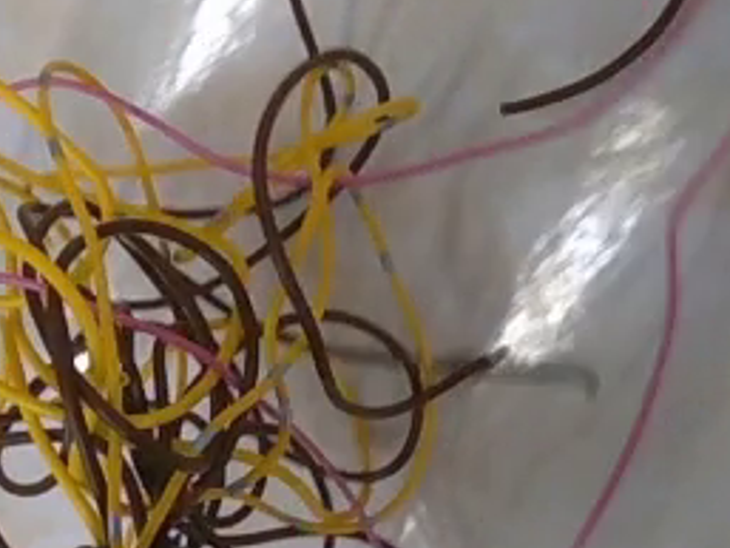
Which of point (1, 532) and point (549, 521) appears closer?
point (549, 521)

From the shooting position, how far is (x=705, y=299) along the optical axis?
0.17 m

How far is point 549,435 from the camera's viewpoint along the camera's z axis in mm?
183

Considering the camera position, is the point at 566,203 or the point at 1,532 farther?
the point at 1,532

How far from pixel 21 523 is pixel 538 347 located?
113 mm

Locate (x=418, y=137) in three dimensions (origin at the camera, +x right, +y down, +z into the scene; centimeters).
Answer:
(0.8, -2.2, 18.8)

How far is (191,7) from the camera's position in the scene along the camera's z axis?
20.2 centimetres

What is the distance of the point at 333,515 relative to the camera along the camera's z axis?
190mm

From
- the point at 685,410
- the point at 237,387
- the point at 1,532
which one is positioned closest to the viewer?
the point at 237,387

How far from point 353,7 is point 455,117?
1.01 inches

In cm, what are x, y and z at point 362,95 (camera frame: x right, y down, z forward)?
(-0.1, -2.9, 19.1)

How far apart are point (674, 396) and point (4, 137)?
0.13m

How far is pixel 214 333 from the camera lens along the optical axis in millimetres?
170

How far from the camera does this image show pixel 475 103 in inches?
7.27

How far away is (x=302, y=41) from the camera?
19.4 cm

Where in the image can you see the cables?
(140, 336)

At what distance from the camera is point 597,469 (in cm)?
18.0

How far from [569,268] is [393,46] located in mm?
46
